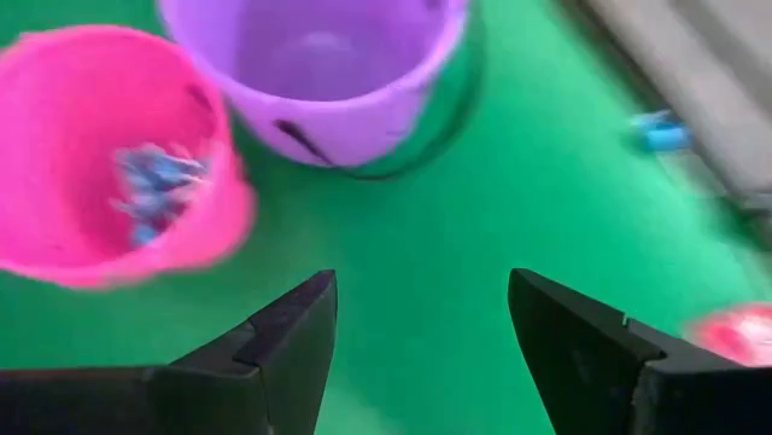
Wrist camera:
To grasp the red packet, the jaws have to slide right.
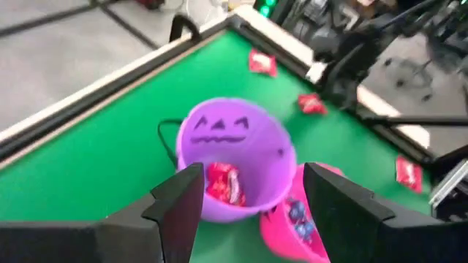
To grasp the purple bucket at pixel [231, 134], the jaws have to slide left.
